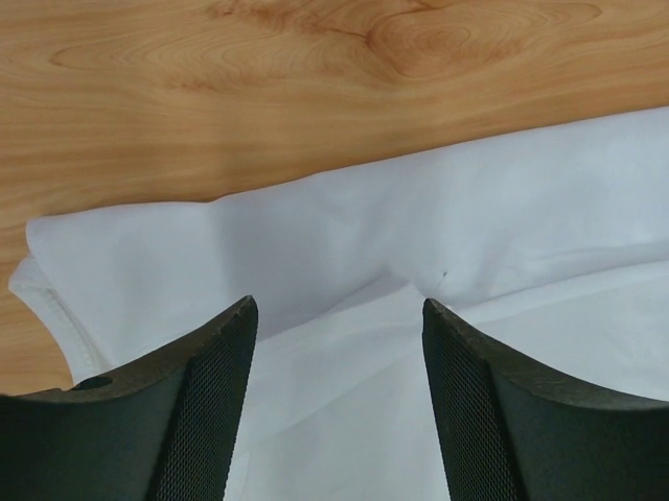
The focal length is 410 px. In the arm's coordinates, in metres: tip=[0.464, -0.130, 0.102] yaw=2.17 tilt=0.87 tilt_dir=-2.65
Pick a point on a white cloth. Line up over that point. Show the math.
White cloth: at (533, 230)
Where the gripper would land: (319, 288)
Gap right in the image: about 0.132 m
Gap up in the image: about 0.035 m
Image right, in the arm's axes = (cos(yaw), sin(yaw)) = (cos(2.17), sin(2.17)) = (-0.564, 0.826)
Image up, in the arm's axes = (-sin(yaw), cos(yaw)) = (-0.826, -0.564)
Move = gap right * image right + gap up * image up = 0.132 * (-0.564, 0.826) + 0.035 * (-0.826, -0.564) = (-0.103, 0.089) m
New position = tip + move = (0.464, -0.130) + (-0.103, 0.089) = (0.361, -0.041) m
Length of the move = sqrt((-0.103)^2 + 0.089^2) = 0.136 m
Lined up already (within 0.02 m)? 0.136 >= 0.02, so no
